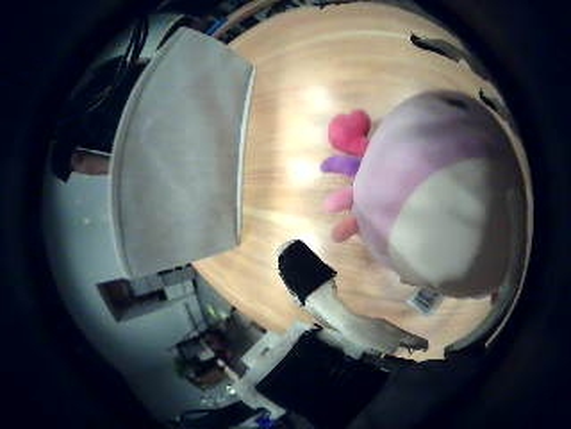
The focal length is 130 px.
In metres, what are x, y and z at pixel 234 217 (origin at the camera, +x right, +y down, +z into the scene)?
(-0.068, 0.009, 0.183)

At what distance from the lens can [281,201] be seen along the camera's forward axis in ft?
0.497

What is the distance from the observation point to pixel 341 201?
74mm

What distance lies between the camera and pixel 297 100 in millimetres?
128

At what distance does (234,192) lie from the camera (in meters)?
0.178

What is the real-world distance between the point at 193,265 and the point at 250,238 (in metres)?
0.300

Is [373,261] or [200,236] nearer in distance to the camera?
[373,261]

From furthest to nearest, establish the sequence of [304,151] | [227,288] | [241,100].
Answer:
[227,288], [241,100], [304,151]

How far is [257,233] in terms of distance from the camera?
17.6cm

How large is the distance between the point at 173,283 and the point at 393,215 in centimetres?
323.8

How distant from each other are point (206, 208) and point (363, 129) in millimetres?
169

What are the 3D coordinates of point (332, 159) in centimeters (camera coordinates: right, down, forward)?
(3.0, -3.0, 7.4)

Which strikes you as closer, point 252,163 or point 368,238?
point 368,238

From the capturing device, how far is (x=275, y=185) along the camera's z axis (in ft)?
0.504

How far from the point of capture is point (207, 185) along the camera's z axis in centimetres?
14.2

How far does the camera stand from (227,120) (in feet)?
0.481

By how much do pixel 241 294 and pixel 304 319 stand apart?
0.125 m

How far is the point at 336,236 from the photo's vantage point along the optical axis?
2.83 inches

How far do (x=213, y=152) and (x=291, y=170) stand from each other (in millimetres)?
95

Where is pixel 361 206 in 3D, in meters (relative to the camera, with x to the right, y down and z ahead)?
(0.040, -0.002, 0.062)

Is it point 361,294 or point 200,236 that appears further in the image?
point 200,236

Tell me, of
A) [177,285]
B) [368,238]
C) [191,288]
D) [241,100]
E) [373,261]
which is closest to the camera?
[368,238]

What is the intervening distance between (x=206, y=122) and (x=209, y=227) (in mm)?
126
